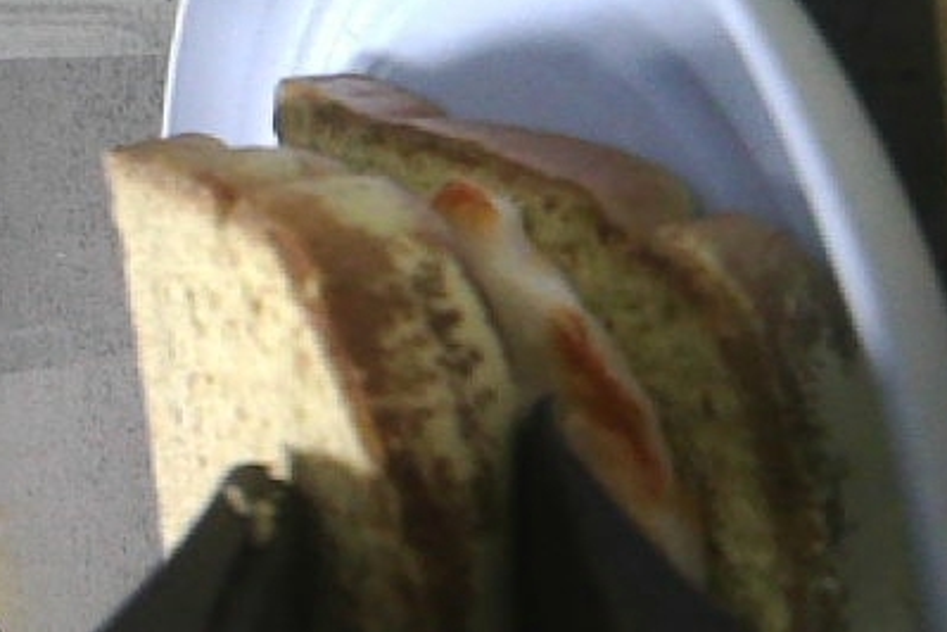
The gripper tips — how far from the bread near 713,305 in mm? Answer: 40
